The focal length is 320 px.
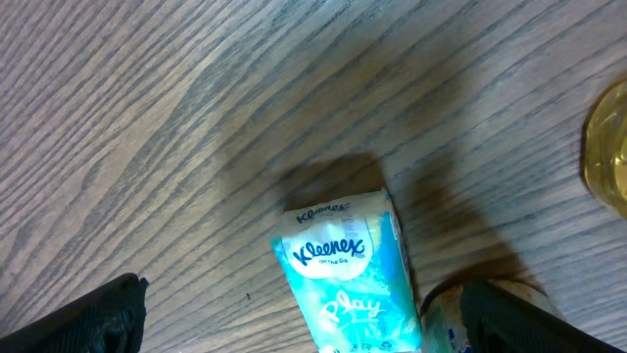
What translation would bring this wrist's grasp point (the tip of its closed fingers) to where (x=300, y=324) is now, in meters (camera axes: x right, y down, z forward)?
(-0.006, 0.052, 0.091)

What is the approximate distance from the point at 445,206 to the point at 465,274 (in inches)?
1.55

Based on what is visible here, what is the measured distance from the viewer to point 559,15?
4.36 inches

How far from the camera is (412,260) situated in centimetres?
15.7

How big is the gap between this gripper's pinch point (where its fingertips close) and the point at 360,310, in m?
0.06

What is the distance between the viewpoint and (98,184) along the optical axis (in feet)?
0.56

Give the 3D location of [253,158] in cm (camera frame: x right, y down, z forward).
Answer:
(-2.7, -0.8, 15.0)

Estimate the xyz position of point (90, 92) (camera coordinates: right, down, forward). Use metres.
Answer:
(-0.105, -0.039, 0.150)

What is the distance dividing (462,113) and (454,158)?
0.02 metres

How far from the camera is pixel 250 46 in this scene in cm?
13.1

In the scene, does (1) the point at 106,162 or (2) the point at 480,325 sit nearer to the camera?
(2) the point at 480,325

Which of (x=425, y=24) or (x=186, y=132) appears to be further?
(x=186, y=132)

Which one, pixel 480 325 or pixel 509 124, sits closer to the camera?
pixel 480 325

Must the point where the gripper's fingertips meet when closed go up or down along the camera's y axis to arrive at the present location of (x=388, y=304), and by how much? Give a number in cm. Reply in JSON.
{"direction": "down", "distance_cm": 2.1}

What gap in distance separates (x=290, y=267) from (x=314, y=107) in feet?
0.23

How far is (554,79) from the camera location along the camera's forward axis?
11.8cm

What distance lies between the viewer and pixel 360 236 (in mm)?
126

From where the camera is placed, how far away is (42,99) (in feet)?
0.51

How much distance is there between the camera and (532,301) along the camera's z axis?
0.14 meters

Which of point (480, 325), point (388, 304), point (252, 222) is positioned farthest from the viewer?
point (252, 222)

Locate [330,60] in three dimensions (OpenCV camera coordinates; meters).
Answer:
(0.008, -0.046, 0.128)

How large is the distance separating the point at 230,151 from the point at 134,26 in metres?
0.07

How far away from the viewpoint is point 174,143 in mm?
153

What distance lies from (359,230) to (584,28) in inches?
4.24

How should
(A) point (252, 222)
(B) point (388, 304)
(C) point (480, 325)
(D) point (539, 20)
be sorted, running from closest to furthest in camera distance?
(C) point (480, 325)
(D) point (539, 20)
(B) point (388, 304)
(A) point (252, 222)

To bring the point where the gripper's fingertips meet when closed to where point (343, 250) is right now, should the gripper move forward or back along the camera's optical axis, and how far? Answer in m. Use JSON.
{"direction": "forward", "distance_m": 0.034}
